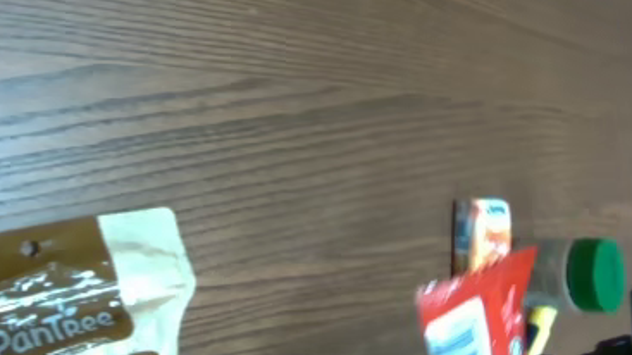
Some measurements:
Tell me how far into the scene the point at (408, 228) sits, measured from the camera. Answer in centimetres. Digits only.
44.9

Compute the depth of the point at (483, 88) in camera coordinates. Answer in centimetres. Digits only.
54.4

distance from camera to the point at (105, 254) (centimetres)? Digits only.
26.9

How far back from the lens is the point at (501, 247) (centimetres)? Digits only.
48.8

